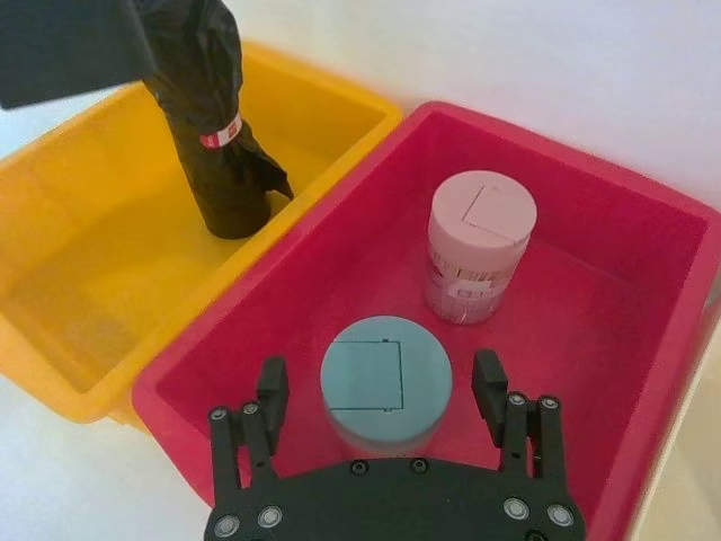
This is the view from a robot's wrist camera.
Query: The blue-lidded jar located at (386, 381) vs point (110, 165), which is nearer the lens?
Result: blue-lidded jar located at (386, 381)
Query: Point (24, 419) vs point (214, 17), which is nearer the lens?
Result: point (214, 17)
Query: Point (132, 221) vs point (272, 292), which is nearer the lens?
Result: point (272, 292)
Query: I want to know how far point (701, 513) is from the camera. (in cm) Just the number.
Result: 20.9
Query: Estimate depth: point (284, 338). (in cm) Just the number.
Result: 25.2
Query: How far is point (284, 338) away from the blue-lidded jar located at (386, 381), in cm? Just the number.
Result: 10.4
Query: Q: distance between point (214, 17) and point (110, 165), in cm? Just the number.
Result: 16.4
